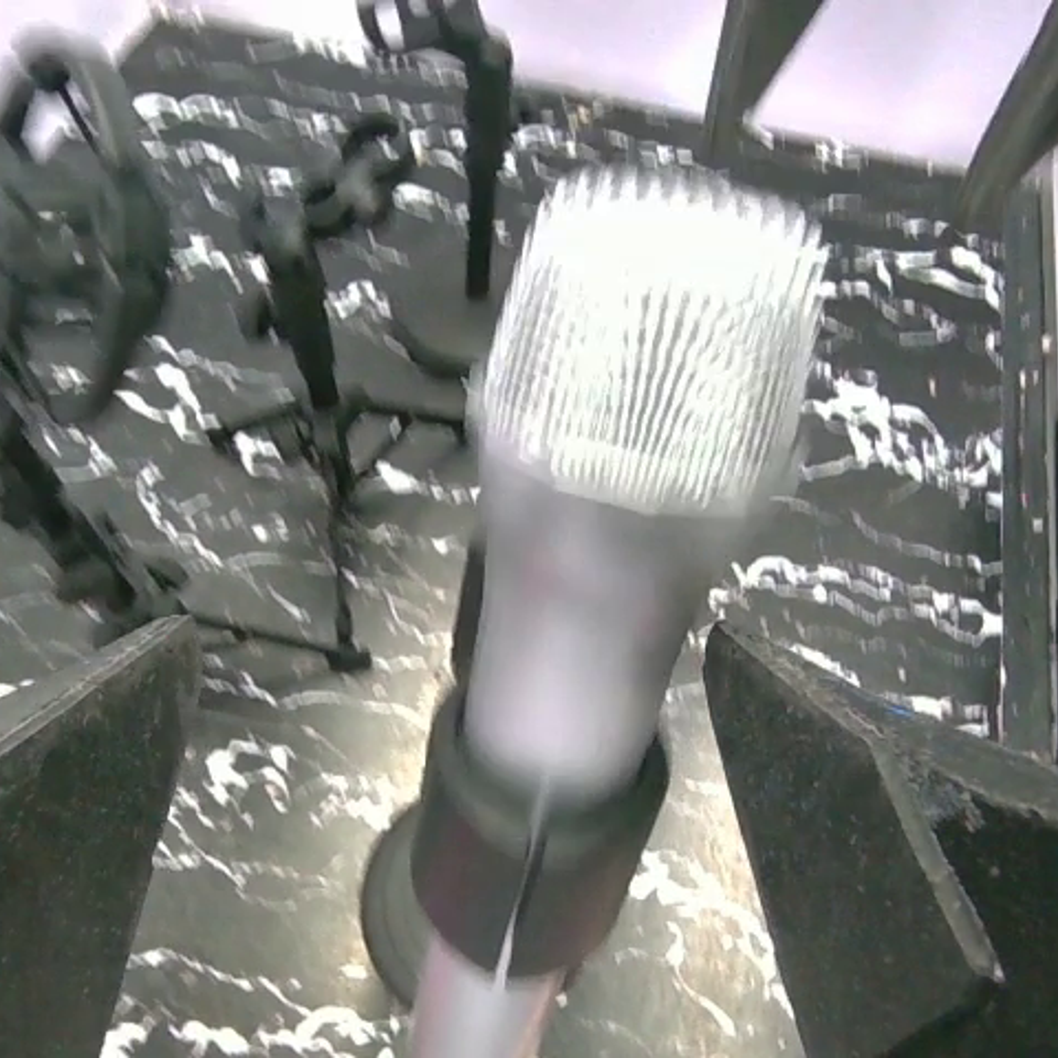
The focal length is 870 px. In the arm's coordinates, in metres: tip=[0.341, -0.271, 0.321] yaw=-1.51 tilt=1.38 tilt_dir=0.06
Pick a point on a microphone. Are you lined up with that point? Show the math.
Microphone: at (655, 331)
Where the gripper would land, going straight down: (449, 881)
Error right in the image ≈ 0.025 m
Error up in the image ≈ 0.018 m
Image right, in the arm's axes = (cos(yaw), sin(yaw)) = (cos(-1.51), sin(-1.51)) = (0.061, -0.998)
Image up, in the arm's axes = (-sin(yaw), cos(yaw)) = (0.998, 0.061)
Move = error right * image right + error up * image up = 0.025 * (0.061, -0.998) + 0.018 * (0.998, 0.061) = (0.019, -0.024) m
Goal = tip + move = (0.341, -0.271) + (0.019, -0.024) = (0.360, -0.295) m
Length of the move = sqrt(0.019^2 + (-0.024)^2) = 0.031 m
Lined up (within 0.02 m)? 0.031 >= 0.02, so no
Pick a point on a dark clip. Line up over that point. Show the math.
Dark clip: at (534, 849)
Where the gripper would land, going straight down: (449, 881)
Error right in the image ≈ 0.014 m
Error up in the image ≈ -0.033 m (as if seen from straight overhead; perspective puts the point's pixel above the landing spot)
Image right, in the arm's axes = (cos(yaw), sin(yaw)) = (cos(-1.51), sin(-1.51)) = (0.061, -0.998)
Image up, in the arm's axes = (-sin(yaw), cos(yaw)) = (0.998, 0.061)
Move = error right * image right + error up * image up = 0.014 * (0.061, -0.998) + (-0.033) * (0.998, 0.061) = (-0.032, -0.016) m
Goal = tip + move = (0.341, -0.271) + (-0.032, -0.016) = (0.309, -0.287) m
Length of the move = sqrt((-0.032)^2 + (-0.016)^2) = 0.036 m
Lined up before moving (within 0.02 m)? 0.036 >= 0.02, so no
